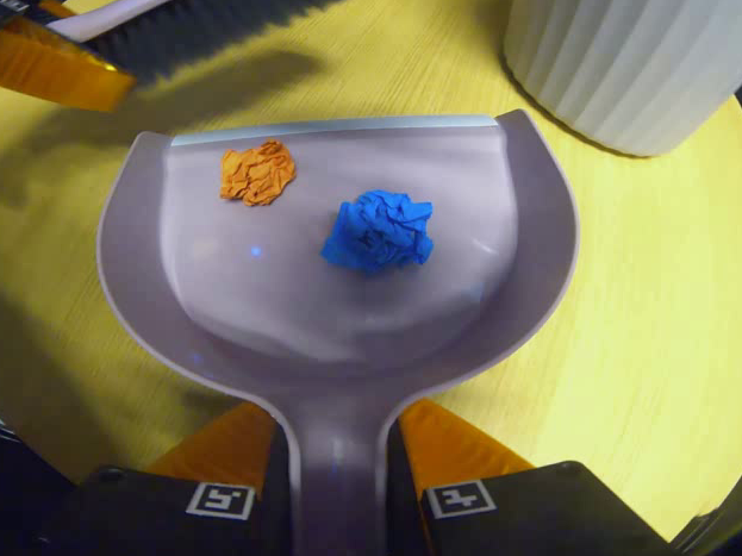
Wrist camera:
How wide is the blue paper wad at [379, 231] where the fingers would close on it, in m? About 0.047 meters.
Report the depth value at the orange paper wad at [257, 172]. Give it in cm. About 19.1 centimeters.
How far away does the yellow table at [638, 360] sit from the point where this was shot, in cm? About 13.8 centimeters.
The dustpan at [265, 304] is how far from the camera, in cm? About 17.2 centimeters.
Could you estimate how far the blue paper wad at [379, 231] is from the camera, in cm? About 16.9 centimeters.
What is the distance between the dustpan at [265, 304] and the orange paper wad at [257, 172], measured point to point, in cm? About 7.5 centimeters.
